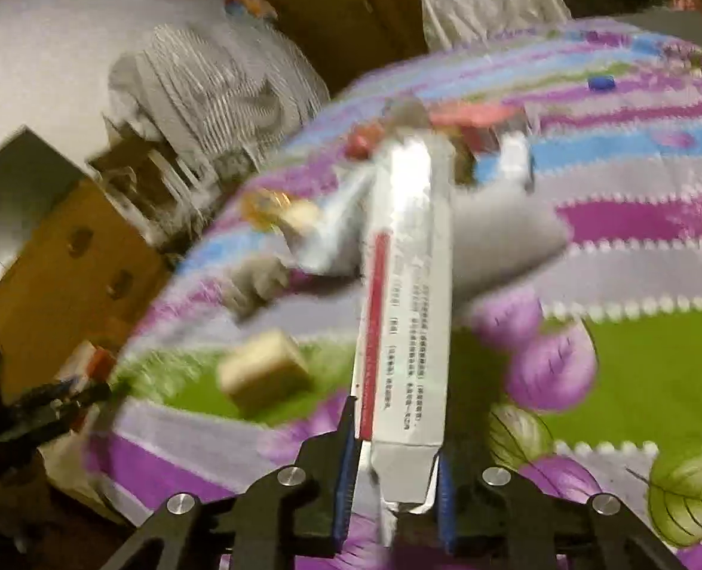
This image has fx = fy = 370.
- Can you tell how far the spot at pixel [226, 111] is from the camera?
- From the lens, the spot at pixel [226, 111] is about 1401 mm away.
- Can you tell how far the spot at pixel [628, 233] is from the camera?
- From the lens, the spot at pixel [628, 233] is about 164 mm away.
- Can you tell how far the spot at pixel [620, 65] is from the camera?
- From the lens, the spot at pixel [620, 65] is about 376 mm away.
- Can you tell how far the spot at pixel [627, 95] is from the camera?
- From the lens, the spot at pixel [627, 95] is about 304 mm away.
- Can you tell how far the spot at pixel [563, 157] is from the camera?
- From the lens, the spot at pixel [563, 157] is about 263 mm away.
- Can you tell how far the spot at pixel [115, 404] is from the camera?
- From the lens, the spot at pixel [115, 404] is about 329 mm away.
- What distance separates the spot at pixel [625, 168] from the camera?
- From where the picture was taken, the spot at pixel [625, 168] is about 212 mm away.
